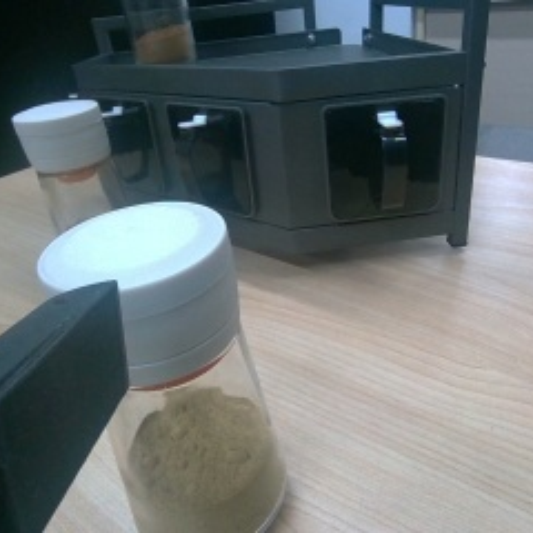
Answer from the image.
Q: How wide does the round cap at (61,127) measure? Measure in cm. Answer in JSON.
A: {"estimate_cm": 5.5}
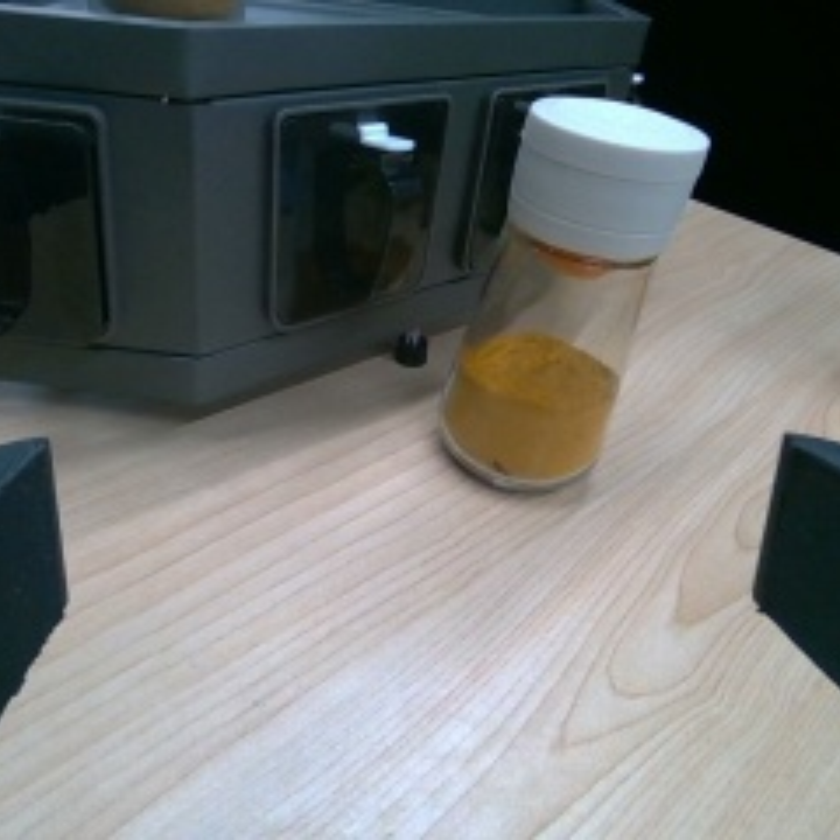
Q: How wide does the white cap at (610,159) measure? Measure in cm. Answer in JSON.
A: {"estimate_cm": 5.2}
